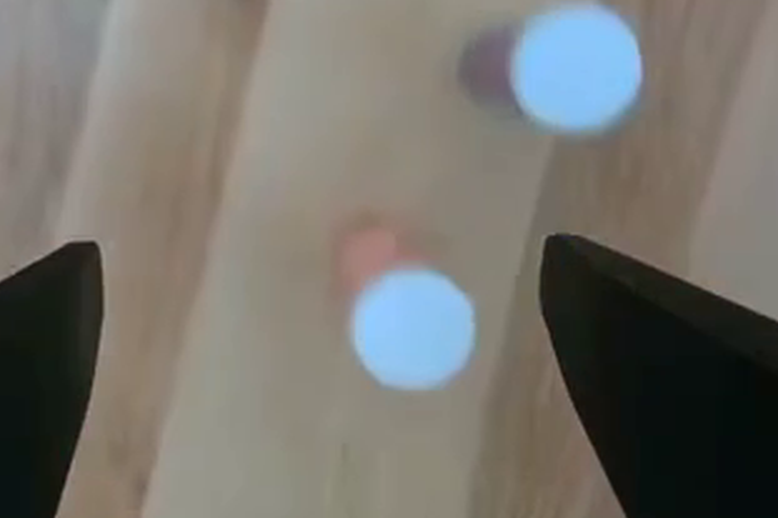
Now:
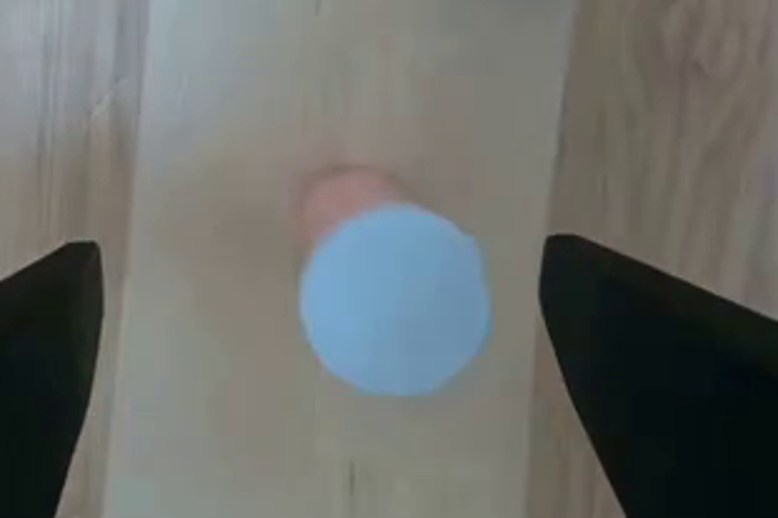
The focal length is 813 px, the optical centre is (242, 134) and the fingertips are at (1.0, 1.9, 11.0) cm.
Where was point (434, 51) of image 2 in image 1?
[449, 150]
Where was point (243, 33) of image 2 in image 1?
[315, 114]
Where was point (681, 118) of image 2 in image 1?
[623, 221]
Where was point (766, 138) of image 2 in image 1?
[682, 241]
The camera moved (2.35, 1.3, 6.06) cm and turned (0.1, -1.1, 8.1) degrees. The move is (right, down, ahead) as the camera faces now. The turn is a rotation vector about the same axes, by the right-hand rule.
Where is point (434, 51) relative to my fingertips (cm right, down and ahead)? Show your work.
In image 1: (449, 150)
Lens distortion: small
With the camera's turn undone = (449, 150) rotated by (-0.1, 1.1, -8.1) degrees = (466, 121)
Parallax in y = 121 - 51 = 70 px
Pixels from centre = 121 - 134 = -13 px
Depth = (focal length * move down - pixels from centre * move ahead) / parallax = (813 * 1.3 - (-13) * 6.06) / 70 = (1056.9 - (-78.78)) / 70 = 1135.68 / 70 = 16.2 cm
Right of the camera = (x - centre x) * depth / focal length = (434 - 242) * 16.2 / 813 = 3.8 cm
Down from the camera = (y - centre y) * depth / focal length = (51 - 134) * 16.2 / 813 = -1.7 cm
Offset = (right, down, depth) - fingertips = (3.8, -1.7, 16.2) - (1.0, 1.9, 11.0) = (2.8, -3.6, 5.2) cm
Between the fingers? no
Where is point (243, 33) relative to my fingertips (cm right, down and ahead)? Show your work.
In image 1: (315, 114)
Lens distortion: small
With the camera's turn undone = (315, 114) rotated by (-0.1, 1.1, -8.1) degrees = (327, 104)
Parallax in x = 327 - 243 = 84 px
Pixels from centre = 327 - 242 = 85 px
Depth = (focal length * move right - pixels from centre * move ahead) / parallax = (813 * 2.35 - 85 * 6.06) / 84 = (1910.55 - 515.1) / 84 = 1395.45 / 84 = 16.6 cm
Right of the camera = (x - centre x) * depth / focal length = (243 - 242) * 16.6 / 813 = 0.0 cm
Down from the camera = (y - centre y) * depth / focal length = (33 - 134) * 16.6 / 813 = -2.1 cm
Offset = (right, down, depth) - fingertips = (0.0, -2.1, 16.6) - (1.0, 1.9, 11.0) = (-1.0, -4.0, 5.6) cm
Between the fingers? no
